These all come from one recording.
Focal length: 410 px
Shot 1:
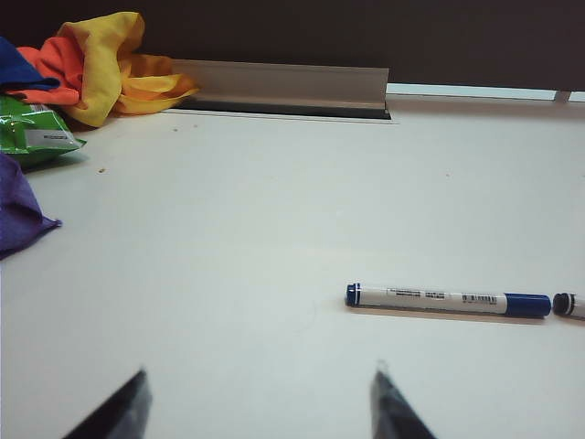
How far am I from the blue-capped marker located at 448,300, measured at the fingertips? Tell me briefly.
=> I'd put it at 23.4 cm.
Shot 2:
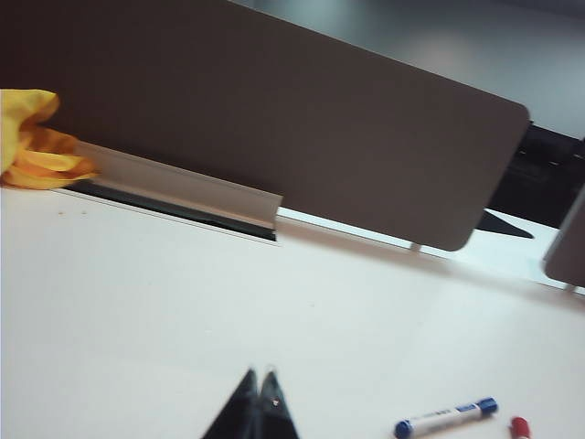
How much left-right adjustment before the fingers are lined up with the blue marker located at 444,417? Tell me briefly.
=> Around 14.9 cm right.
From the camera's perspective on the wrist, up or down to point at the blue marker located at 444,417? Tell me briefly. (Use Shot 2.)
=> Move the hand down.
